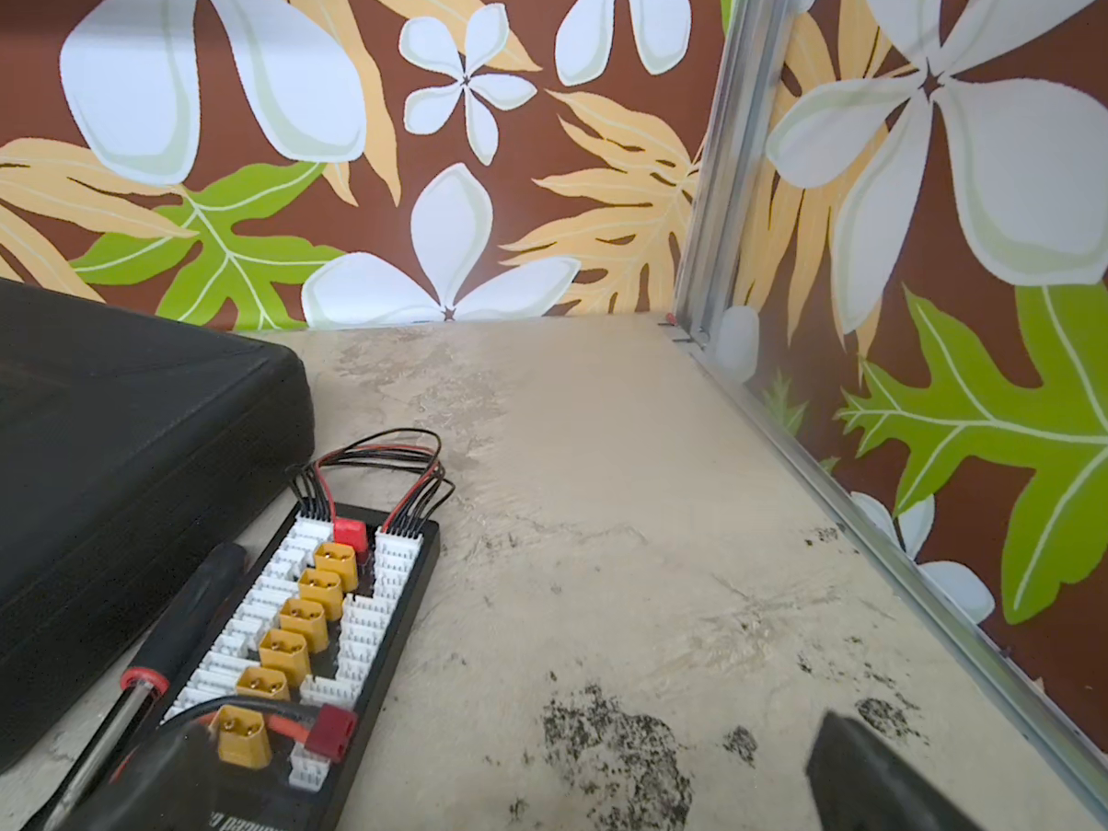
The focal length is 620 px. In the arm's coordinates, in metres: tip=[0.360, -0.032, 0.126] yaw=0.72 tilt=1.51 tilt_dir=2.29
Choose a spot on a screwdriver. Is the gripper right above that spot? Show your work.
Screwdriver: pixel (176, 652)
Where the gripper would land: below the image
Gap right in the image ≈ -0.114 m
Gap up in the image ≈ 0.090 m
Image right, in the arm's axes = (cos(yaw), sin(yaw)) = (cos(0.72), sin(0.72)) = (0.752, 0.659)
Image up, in the arm's axes = (-sin(yaw), cos(yaw)) = (-0.659, 0.752)
Move = gap right · image right + gap up · image up = -0.114 · (0.752, 0.659) + 0.090 · (-0.659, 0.752) = (-0.145, -0.007) m
Goal = tip + move = (0.360, -0.032) + (-0.145, -0.007) = (0.215, -0.039) m
Length of the move = √((-0.145)² + (-0.007)²) = 0.145 m
Lined up (within 0.02 m)? 0.145 ≥ 0.02, so no
